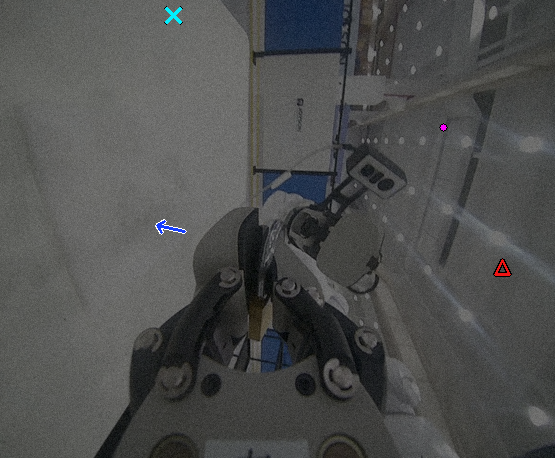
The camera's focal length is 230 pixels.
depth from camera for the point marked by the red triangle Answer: about 3.96 m
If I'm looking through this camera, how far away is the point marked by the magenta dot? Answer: about 5.19 m
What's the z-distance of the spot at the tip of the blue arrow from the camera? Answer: about 0.32 m
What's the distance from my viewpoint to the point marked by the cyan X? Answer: about 0.28 m
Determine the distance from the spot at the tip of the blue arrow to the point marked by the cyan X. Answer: about 0.29 m
